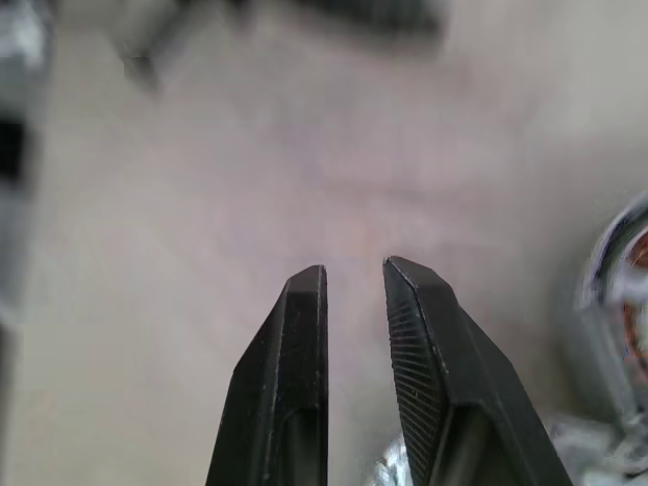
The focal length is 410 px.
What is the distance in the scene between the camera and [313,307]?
74 millimetres

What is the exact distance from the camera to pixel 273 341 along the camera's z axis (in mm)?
68

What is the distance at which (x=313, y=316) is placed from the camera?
7.1 cm

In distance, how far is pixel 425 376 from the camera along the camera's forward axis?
0.066 m

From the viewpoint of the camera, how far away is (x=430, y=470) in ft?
0.212

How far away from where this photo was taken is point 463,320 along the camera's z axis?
6.8 centimetres

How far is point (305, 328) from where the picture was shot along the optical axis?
0.069 meters

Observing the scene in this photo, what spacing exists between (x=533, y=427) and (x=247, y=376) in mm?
42

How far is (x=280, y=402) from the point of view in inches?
2.33

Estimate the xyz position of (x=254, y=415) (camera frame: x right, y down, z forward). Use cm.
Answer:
(-1.0, 2.5, 5.9)

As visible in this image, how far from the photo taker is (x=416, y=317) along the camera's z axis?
72 mm

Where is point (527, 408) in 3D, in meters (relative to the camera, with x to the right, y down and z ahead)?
(0.029, 0.024, 0.058)

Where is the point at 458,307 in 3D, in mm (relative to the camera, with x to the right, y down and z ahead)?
(23, 11, 70)

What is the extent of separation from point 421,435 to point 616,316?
3.42 inches
